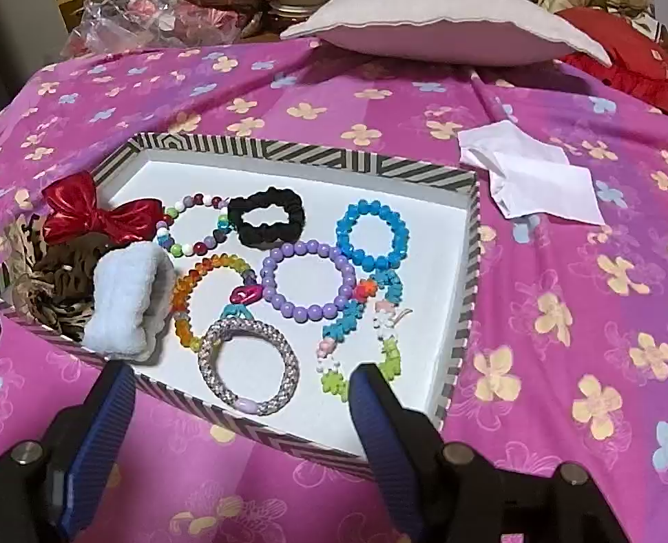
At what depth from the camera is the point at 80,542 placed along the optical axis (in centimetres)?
16.2

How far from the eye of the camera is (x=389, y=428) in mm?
91

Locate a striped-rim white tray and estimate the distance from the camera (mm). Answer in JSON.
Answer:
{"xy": [299, 155], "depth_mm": 346}

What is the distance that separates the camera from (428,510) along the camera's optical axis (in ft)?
0.23

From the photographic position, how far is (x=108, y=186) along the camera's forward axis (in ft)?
1.18

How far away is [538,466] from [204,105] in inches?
19.37

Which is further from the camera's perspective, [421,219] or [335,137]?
[335,137]

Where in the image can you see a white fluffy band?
[127,306]

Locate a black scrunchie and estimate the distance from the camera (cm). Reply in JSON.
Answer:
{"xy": [266, 218], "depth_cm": 33.2}

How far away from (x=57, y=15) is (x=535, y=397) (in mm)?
1709

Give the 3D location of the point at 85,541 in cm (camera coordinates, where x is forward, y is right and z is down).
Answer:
(16.3, -12.3, 15.0)

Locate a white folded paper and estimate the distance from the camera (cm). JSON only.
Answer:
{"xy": [529, 179], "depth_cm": 33.1}

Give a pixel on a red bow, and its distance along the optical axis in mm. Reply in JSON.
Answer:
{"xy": [99, 213], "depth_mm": 302}

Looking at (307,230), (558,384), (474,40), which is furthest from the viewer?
(474,40)

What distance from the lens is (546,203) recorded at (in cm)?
31.9

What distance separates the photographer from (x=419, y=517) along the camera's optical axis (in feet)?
0.23

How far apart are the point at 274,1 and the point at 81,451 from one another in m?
0.94

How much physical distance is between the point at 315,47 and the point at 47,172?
459 millimetres

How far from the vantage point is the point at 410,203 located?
0.34 metres

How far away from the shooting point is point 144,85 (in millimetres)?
570

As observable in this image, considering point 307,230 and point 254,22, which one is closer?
point 307,230

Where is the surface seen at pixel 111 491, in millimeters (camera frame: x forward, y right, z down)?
(186, -116, 125)
